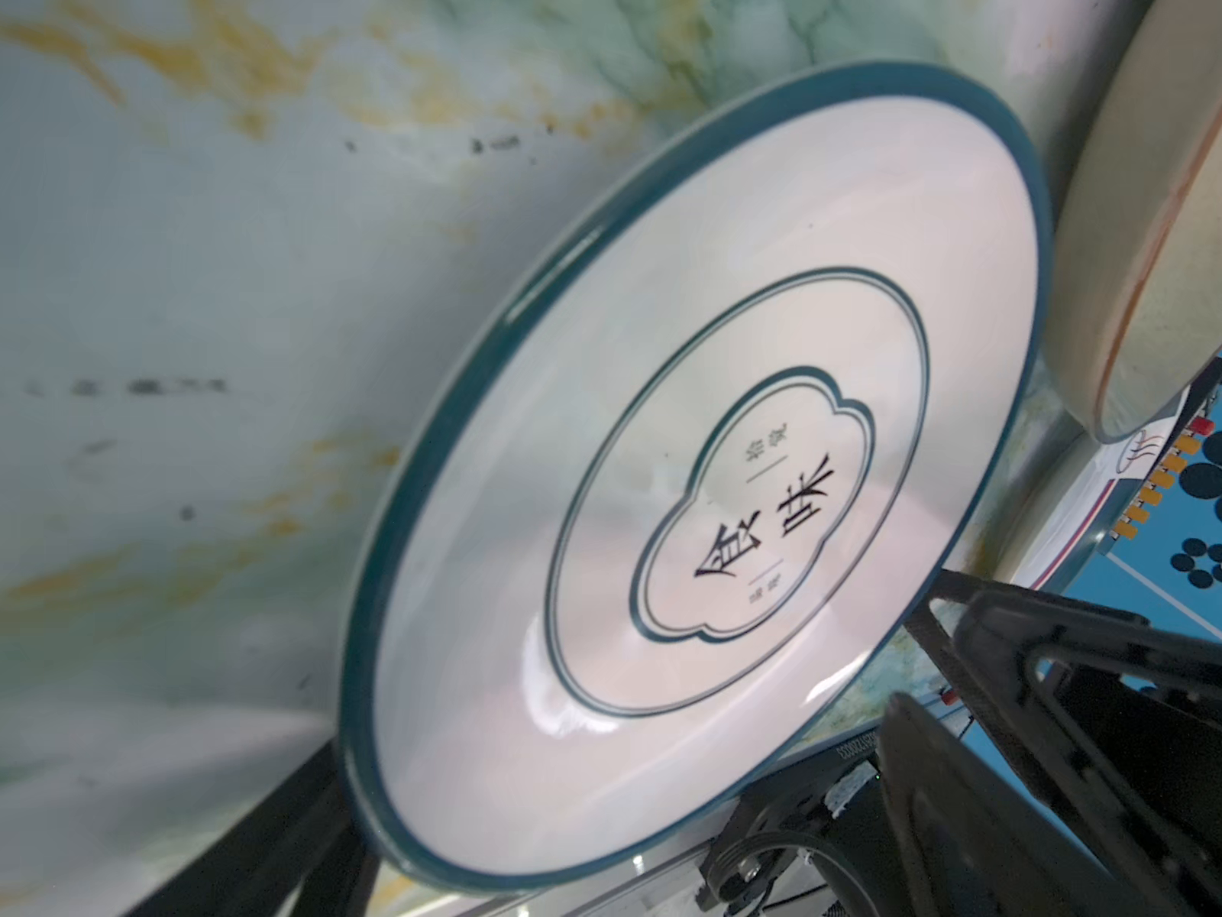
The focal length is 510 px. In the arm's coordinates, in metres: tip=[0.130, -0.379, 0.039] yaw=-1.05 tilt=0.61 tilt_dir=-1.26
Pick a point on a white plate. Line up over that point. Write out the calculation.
White plate: at (685, 488)
Going straight down, the gripper lands at: (579, 641)
Gap right in the picture ≈ 0.029 m
Gap up in the picture ≈ 0.025 m
Picture right, in the arm's axes = (cos(yaw), sin(yaw)) = (cos(-1.05), sin(-1.05)) = (0.498, -0.867)
Picture up, in the arm's axes = (-sin(yaw), cos(yaw)) = (0.867, 0.498)
Move = gap right · picture right + gap up · picture up = 0.029 · (0.498, -0.867) + 0.025 · (0.867, 0.498) = (0.036, -0.013) m
Target = tip + move = (0.130, -0.379) + (0.036, -0.013) = (0.166, -0.392) m
Distance to move = √(0.036² + (-0.013)²) = 0.038 m
Lined up to begin with (within 0.02 m)? 0.038 ≥ 0.02, so no
